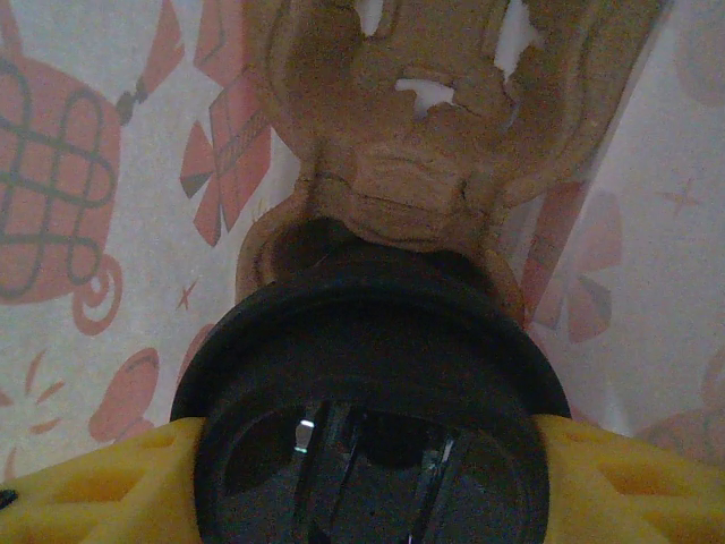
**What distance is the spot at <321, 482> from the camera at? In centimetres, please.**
8

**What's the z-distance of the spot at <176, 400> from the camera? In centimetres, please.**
9

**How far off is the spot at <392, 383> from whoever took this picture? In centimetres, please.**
7

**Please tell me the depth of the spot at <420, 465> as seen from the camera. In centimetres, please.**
8

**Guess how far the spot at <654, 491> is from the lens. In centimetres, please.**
7

